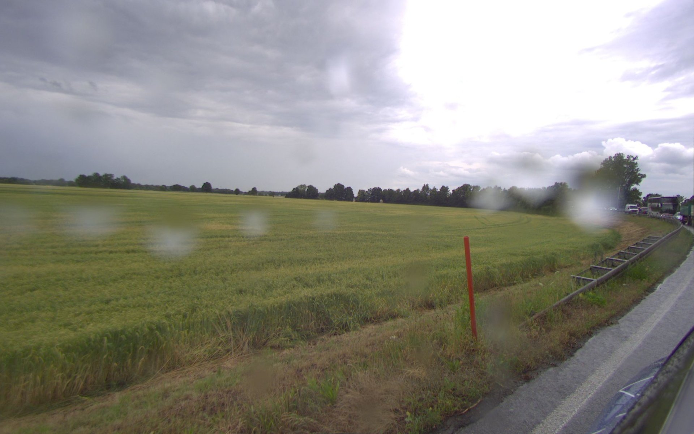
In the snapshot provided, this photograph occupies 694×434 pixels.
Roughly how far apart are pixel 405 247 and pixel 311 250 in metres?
5.34

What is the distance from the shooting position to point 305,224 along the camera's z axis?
109 ft

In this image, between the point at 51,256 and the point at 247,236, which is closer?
the point at 51,256

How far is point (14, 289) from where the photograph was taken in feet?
25.4

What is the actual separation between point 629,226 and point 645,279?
64333 millimetres

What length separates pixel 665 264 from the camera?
9.12 m

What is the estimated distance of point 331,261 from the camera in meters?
13.7

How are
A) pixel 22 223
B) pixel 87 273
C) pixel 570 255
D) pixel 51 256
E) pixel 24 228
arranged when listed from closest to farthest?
pixel 87 273
pixel 51 256
pixel 570 255
pixel 24 228
pixel 22 223

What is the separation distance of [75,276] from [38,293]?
154 cm

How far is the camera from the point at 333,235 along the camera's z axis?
23.7 metres

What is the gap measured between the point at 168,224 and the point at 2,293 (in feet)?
64.8

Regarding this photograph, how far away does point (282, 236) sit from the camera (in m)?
21.0

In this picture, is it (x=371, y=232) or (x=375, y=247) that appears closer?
(x=375, y=247)

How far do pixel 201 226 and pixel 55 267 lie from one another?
15.4 m

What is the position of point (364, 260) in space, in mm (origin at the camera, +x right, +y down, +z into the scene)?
(880, 1793, 13958)

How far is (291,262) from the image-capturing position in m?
12.9

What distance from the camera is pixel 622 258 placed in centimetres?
858

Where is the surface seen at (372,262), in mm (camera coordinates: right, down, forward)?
(1117, 1787, 13363)

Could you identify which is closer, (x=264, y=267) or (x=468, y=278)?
(x=468, y=278)

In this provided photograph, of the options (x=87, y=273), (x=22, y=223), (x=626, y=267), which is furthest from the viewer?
(x=22, y=223)

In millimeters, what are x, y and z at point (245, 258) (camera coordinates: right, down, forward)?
(-3506, 1577, 13022)

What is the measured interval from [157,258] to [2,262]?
399 centimetres

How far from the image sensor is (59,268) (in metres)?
9.74
